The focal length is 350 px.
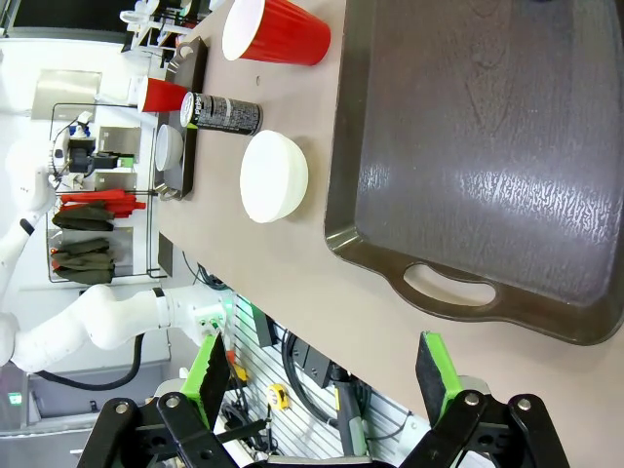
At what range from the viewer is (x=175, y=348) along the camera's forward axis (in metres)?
3.576

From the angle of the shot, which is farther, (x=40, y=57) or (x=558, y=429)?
(x=40, y=57)

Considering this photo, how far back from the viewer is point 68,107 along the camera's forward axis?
9.811ft

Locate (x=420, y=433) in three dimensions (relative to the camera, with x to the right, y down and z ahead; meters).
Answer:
(0.164, 0.293, 0.468)

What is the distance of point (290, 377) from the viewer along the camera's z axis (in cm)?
71.8

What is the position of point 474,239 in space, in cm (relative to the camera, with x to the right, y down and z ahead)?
(12.8, -0.2, 26.0)

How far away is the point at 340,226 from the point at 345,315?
0.329 ft

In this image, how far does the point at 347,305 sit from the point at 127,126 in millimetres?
4000

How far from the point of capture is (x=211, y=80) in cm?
68.0

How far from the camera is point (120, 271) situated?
3.588 m

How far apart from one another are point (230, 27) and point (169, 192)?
21.76 inches

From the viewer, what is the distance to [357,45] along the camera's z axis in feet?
1.084

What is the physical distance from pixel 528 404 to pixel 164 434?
0.356 ft

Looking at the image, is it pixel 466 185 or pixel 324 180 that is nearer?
pixel 466 185

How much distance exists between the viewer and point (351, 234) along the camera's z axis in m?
0.364

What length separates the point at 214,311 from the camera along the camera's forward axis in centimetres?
94.2

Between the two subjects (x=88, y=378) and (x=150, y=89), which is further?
(x=88, y=378)

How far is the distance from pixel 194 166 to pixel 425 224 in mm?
602

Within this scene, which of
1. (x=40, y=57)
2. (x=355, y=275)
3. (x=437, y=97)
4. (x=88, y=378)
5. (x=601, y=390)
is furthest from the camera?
(x=88, y=378)

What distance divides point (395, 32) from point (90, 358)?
14.302 feet

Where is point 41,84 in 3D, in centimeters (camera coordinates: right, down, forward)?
(-290.2, -167.9, 270.3)

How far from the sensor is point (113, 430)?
75mm

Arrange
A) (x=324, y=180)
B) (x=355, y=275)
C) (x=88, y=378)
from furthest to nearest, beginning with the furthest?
1. (x=88, y=378)
2. (x=324, y=180)
3. (x=355, y=275)
